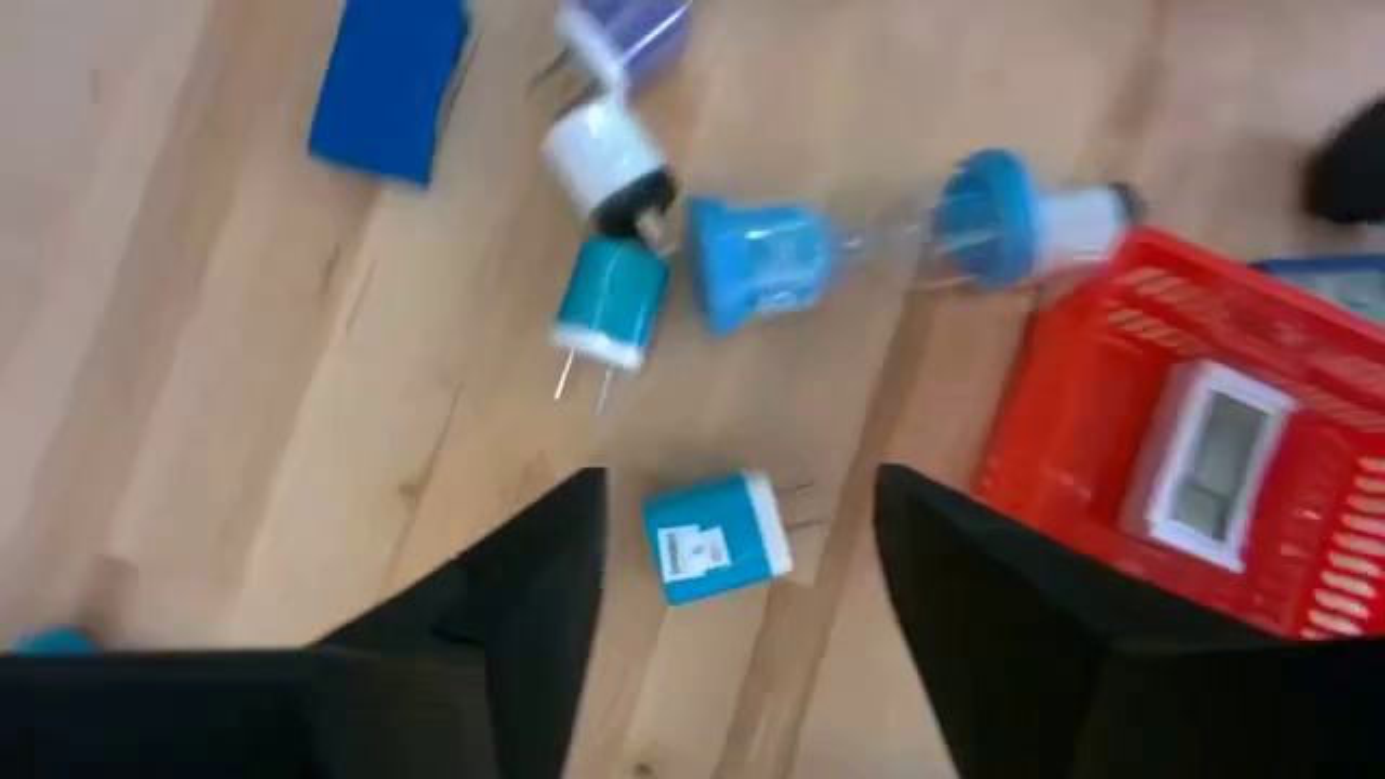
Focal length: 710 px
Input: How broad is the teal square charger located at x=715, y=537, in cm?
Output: 3.8 centimeters.
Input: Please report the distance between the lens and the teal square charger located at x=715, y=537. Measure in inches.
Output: 8.0 inches.
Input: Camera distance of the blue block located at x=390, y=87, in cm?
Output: 21.7 centimeters.
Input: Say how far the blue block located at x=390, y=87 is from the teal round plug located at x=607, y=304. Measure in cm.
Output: 9.8 centimeters.
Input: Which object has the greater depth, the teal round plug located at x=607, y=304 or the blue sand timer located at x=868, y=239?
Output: The blue sand timer.
